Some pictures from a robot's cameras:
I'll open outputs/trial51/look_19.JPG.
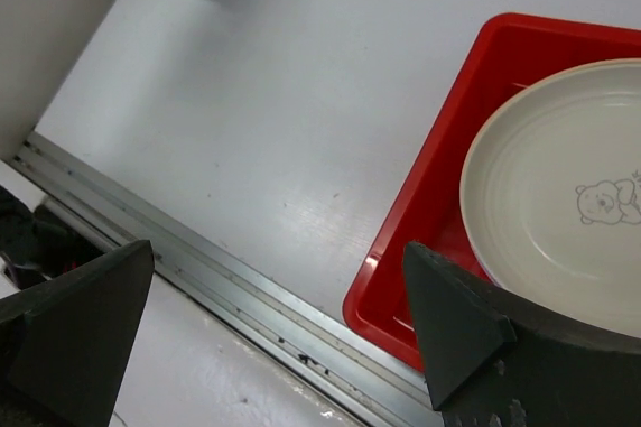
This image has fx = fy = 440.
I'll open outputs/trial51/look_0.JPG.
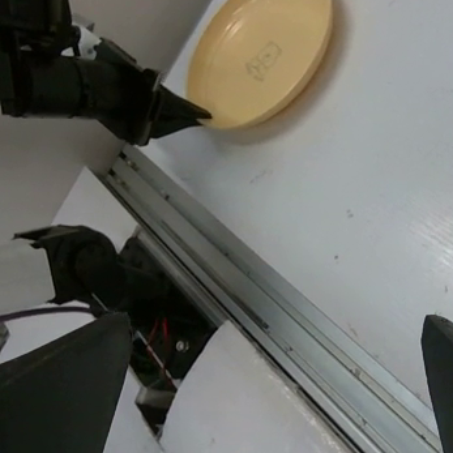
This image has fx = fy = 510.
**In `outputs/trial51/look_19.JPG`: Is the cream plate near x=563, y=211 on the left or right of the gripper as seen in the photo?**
Right

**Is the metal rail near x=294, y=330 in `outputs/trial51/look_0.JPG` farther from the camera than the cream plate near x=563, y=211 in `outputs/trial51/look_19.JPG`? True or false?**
True

